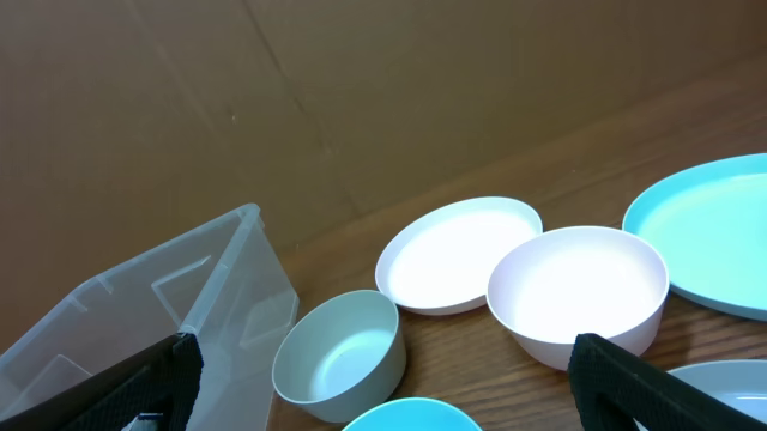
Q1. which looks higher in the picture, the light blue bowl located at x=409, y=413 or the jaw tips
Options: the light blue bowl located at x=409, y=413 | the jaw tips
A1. the jaw tips

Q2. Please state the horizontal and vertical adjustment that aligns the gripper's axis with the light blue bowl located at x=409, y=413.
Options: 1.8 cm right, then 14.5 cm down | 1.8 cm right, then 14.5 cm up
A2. 1.8 cm right, then 14.5 cm down

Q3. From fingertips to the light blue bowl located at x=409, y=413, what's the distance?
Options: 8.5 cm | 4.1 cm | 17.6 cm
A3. 17.6 cm

